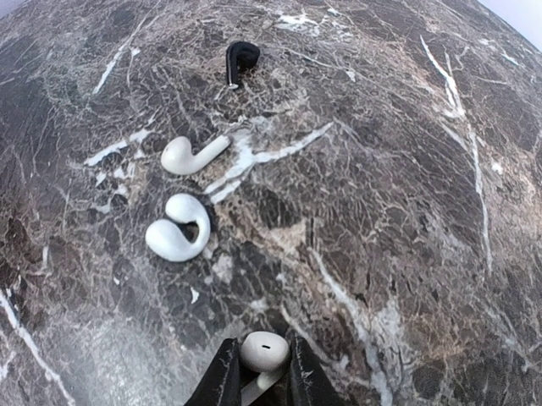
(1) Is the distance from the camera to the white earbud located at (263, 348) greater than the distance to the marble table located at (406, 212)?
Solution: No
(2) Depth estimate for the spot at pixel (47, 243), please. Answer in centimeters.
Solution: Close to 11.6 centimeters.
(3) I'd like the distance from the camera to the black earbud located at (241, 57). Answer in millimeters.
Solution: About 146 millimeters.
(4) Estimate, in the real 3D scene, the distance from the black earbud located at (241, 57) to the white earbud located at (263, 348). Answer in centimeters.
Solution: Roughly 14.1 centimeters in a straight line.
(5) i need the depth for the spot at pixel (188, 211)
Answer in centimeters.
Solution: Close to 11.2 centimeters.
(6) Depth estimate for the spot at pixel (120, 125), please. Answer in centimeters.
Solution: Somewhere near 14.1 centimeters.
